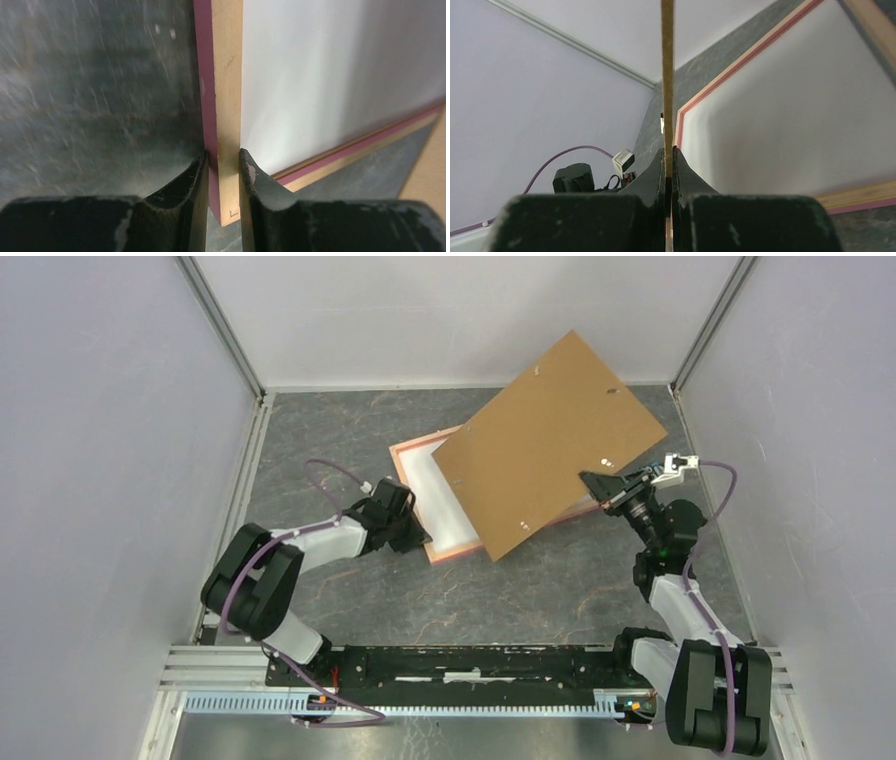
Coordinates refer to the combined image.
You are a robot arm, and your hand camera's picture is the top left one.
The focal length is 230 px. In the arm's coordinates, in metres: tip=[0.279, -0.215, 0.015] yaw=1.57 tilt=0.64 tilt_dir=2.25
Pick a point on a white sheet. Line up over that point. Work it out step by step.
White sheet: pixel (325, 74)
Going straight down, the gripper lands at: (223, 155)
Offset right in the image ≈ 0.096 m
Offset up in the image ≈ 0.038 m
Image right, in the arm's axes = (cos(yaw), sin(yaw)) = (cos(1.57), sin(1.57)) = (0.001, 1.000)
Image up, in the arm's axes = (-sin(yaw), cos(yaw)) = (-1.000, 0.001)
Move = offset right · image right + offset up · image up = 0.096 · (0.001, 1.000) + 0.038 · (-1.000, 0.001) = (-0.038, 0.096) m
New position = tip + move = (0.279, -0.215) + (-0.038, 0.096) = (0.241, -0.119) m
Distance to move = √((-0.038)² + 0.096²) = 0.103 m
Lined up to begin with (within 0.02 m)? 0.103 ≥ 0.02, so no
